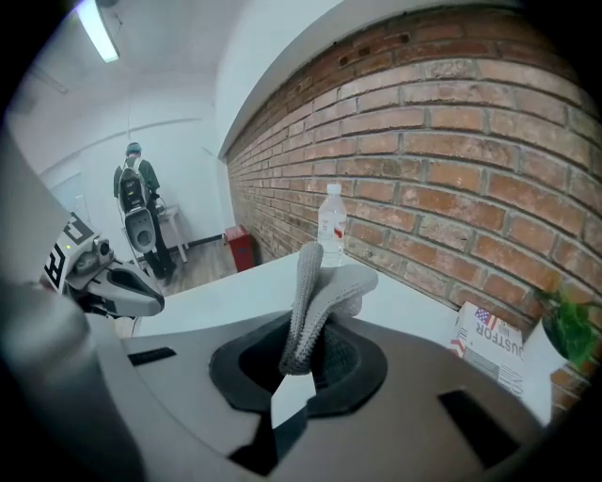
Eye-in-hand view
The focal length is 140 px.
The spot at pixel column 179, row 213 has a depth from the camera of 196.2 cm.
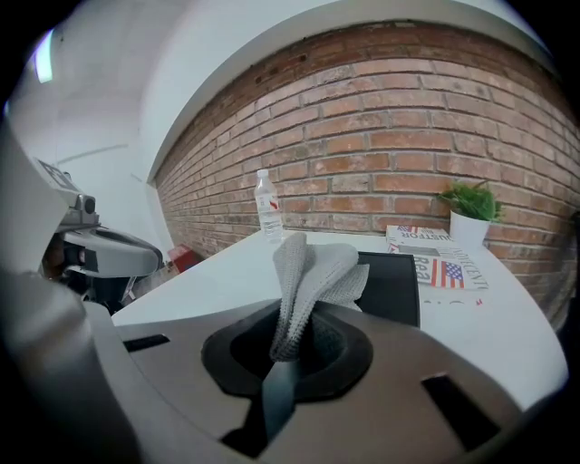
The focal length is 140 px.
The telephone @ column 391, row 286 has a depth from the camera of 9.6 cm.
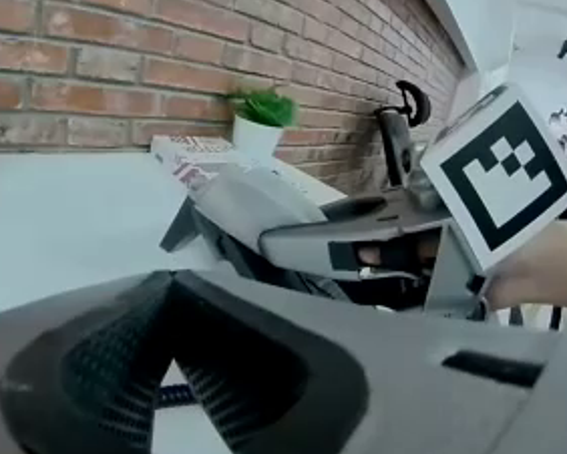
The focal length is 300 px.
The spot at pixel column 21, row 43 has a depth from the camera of 25.2 cm.
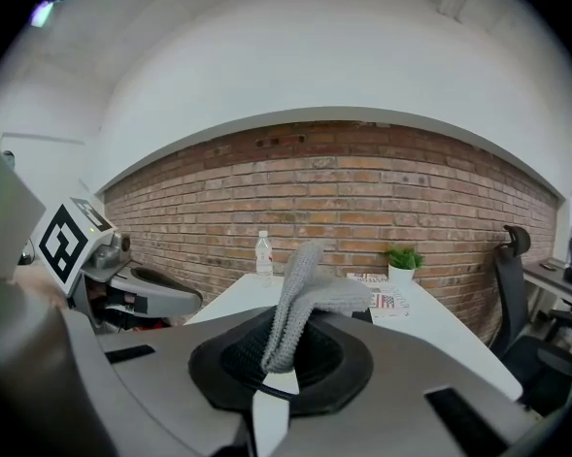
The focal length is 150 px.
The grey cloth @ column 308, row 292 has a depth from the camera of 9.2 cm.
